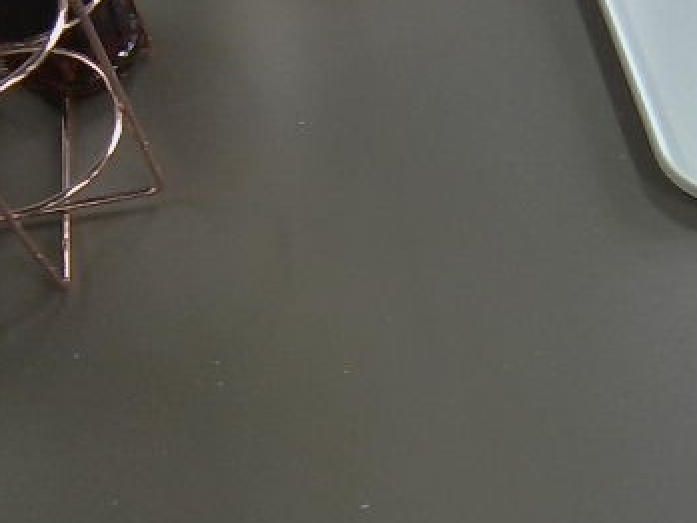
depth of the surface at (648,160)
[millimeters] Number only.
416
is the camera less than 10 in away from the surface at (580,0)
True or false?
False.
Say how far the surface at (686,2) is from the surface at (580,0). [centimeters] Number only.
5.2
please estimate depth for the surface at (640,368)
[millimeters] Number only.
363
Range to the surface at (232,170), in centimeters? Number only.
43.3
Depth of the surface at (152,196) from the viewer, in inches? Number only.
16.9
